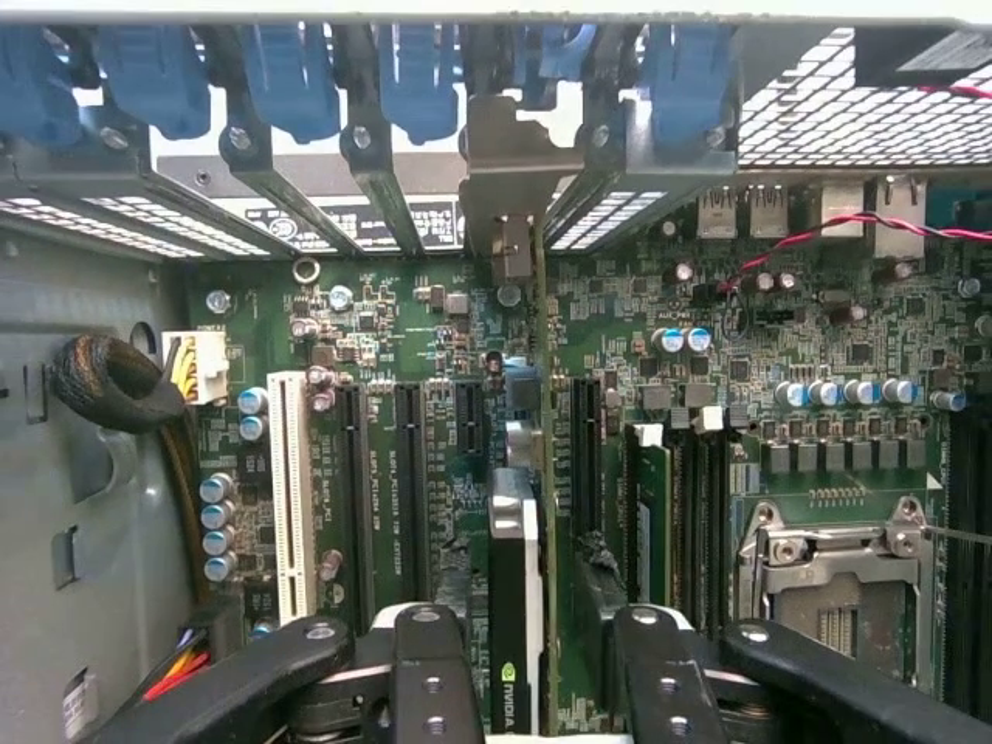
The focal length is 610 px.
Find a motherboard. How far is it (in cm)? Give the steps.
Pixel: (746, 437)
Edge pixels: (211, 515), (947, 446)
Apparent size = √((947 - 211)² + (515 - 446)²) = 739 px
Real size ≈ 26.9 cm
Depth = focal length · real size / apparent size = 610 · 26.9 / 739 = 22.2 cm
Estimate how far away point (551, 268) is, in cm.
21.5
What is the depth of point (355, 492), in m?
0.215
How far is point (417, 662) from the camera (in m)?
0.089
